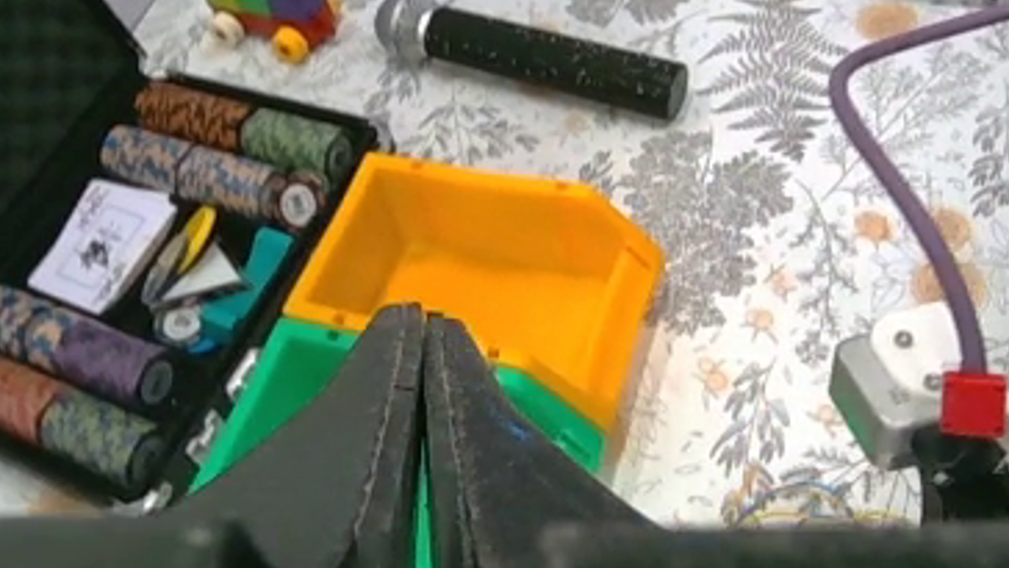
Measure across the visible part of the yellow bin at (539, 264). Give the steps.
Real size ≈ 18.5 cm
Opposite edges: (337, 215), (645, 326)
Size in pixels = √((645 − 337)² + (326 − 215)²) = 327 px
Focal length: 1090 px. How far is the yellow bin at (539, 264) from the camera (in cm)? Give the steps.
Depth = focal length × real size / size in pixels = 1090 × 18.5 / 327 = 61.7 cm
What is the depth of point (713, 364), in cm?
61.1
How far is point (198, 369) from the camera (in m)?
0.659
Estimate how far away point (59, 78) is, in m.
0.768
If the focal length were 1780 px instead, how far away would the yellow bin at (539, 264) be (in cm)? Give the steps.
Depth = focal length × real size / size in pixels = 1780 × 18.5 / 327 = 100.7 cm
